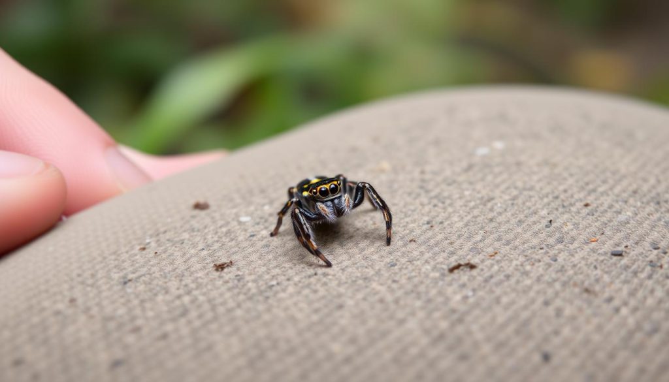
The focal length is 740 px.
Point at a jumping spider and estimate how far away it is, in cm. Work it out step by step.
Location: (327, 206)
Endpoints: (279, 217), (379, 196)
Span in the image = √((379 − 279)² + (217 − 196)²) = 102 px
True span ≈ 1.2 cm
Distance from the camera = focal length × true span / span in the image = 740 × 1.2 / 102 = 8.7 cm
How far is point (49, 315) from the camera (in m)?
0.072
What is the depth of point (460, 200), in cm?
8.9
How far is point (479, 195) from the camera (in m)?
0.090
